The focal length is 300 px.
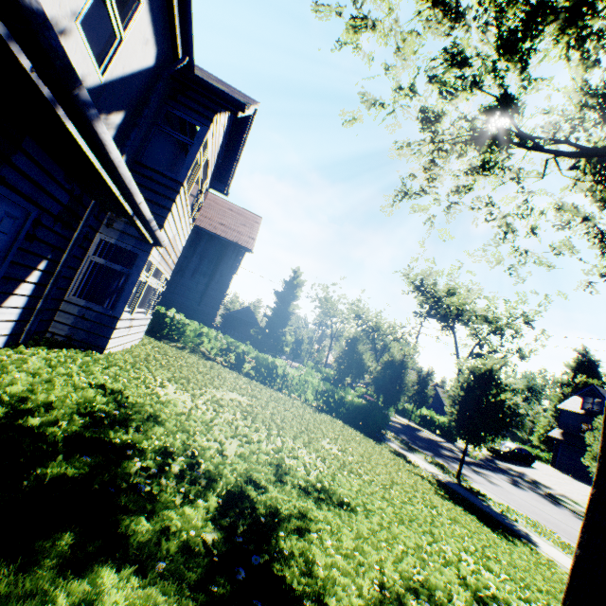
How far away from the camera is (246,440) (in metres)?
5.79

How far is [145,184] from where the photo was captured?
23.3 ft

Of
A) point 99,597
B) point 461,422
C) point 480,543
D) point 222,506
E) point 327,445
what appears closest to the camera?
point 99,597

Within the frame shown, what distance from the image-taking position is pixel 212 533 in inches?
114

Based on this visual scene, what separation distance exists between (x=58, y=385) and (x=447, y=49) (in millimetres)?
14298

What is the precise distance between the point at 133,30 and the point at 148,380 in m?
6.45

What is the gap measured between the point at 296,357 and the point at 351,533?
4289 centimetres

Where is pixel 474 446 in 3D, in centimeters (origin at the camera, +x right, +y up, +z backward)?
(885, -739, -1561)

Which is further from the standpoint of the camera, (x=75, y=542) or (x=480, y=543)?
(x=480, y=543)

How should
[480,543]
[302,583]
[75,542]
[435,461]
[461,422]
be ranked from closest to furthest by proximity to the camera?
[75,542] < [302,583] < [480,543] < [461,422] < [435,461]

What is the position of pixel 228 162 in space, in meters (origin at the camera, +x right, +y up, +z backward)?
(-2.80, 5.30, -11.41)

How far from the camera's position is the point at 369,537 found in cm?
418

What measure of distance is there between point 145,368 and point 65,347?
5.20ft

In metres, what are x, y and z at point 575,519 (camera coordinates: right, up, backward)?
(14.70, -11.68, -16.36)

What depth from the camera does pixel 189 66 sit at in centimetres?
684

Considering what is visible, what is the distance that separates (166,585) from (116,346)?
22.0 ft

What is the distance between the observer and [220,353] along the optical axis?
17.8 metres

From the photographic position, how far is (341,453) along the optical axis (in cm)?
906

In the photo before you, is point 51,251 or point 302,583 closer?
point 302,583

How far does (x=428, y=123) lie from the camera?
10.9 meters

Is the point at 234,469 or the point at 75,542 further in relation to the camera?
the point at 234,469

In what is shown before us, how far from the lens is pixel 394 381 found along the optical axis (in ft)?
71.3

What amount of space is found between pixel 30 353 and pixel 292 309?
37897 mm
